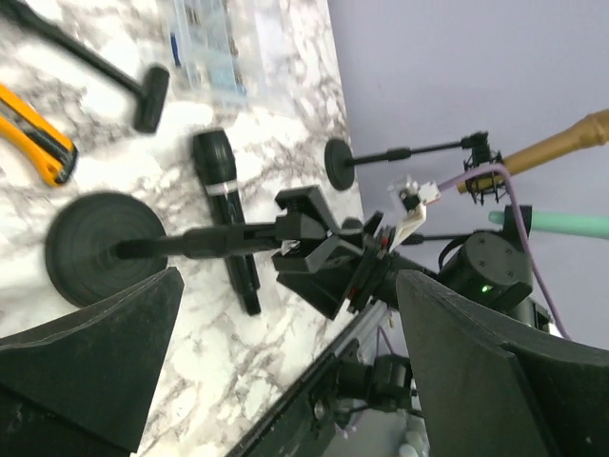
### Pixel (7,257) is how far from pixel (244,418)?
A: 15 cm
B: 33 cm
B

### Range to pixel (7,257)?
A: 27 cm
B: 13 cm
A

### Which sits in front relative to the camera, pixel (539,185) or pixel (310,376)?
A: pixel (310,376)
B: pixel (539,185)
A

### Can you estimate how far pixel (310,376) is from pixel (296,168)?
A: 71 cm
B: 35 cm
B

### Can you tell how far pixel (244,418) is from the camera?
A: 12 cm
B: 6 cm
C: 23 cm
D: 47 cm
D

